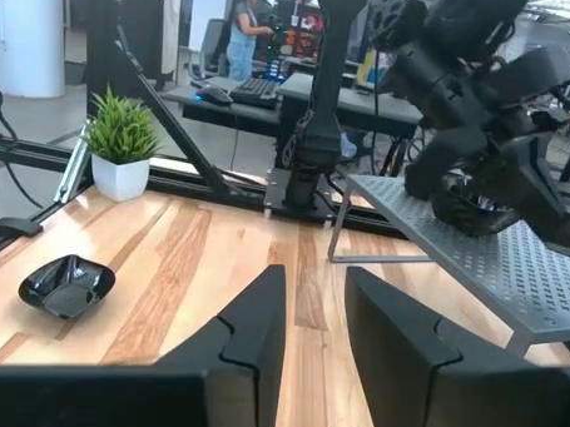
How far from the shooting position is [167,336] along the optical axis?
40.6 cm

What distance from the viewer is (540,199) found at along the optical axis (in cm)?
33.2

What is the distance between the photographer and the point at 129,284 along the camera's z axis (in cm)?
46.7

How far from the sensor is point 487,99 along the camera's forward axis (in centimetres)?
33.9

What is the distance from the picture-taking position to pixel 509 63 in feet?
1.074

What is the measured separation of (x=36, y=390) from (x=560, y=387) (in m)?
0.046

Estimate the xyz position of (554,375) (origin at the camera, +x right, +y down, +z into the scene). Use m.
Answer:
(0.025, 0.015, 0.037)

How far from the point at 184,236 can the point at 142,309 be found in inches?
6.98

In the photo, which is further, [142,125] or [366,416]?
[142,125]

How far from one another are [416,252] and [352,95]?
2.659 feet

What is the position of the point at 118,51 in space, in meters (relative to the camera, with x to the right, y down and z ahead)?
(-0.262, -0.253, 0.621)

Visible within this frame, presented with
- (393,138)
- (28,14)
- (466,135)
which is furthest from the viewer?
(28,14)

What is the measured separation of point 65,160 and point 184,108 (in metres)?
0.545

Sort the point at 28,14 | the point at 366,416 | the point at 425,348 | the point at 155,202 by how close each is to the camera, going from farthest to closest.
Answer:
the point at 28,14 > the point at 155,202 > the point at 366,416 > the point at 425,348

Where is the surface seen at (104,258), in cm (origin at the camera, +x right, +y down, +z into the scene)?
(-22.9, 5.7, 50.5)

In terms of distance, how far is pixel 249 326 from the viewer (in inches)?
2.76

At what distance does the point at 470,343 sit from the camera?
0.065 metres

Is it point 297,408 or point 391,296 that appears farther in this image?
point 297,408

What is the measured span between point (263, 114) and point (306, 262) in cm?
70.5

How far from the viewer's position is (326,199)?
2.410 ft

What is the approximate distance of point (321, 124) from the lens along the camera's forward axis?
664 mm

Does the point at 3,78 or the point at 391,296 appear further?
the point at 3,78

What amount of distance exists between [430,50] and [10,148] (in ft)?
2.369
